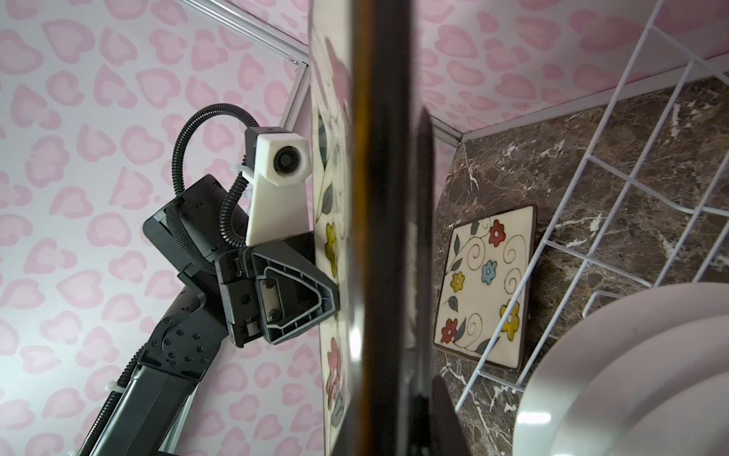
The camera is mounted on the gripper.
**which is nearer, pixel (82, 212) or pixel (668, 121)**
Looks like pixel (668, 121).

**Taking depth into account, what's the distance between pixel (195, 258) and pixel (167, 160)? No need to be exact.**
My estimate is 20 in.

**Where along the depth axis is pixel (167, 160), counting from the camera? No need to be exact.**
Pixel (167, 160) sits about 28 in away.

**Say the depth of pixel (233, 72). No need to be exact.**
Roughly 28 in from the viewpoint.

